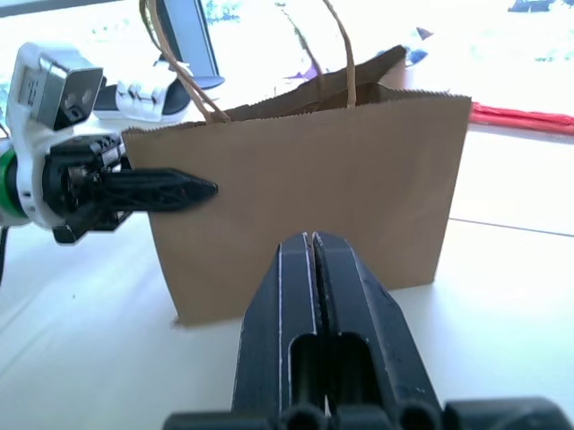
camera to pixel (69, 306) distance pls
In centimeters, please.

Looks like 32.2 cm.

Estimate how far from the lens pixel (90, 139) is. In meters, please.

Approximately 0.226 m.

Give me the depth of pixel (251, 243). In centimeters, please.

23.6 cm.

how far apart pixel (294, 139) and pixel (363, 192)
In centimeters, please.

About 5.7 cm, straight-line.

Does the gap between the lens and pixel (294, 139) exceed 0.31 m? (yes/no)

No.

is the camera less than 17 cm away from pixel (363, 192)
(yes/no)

No.

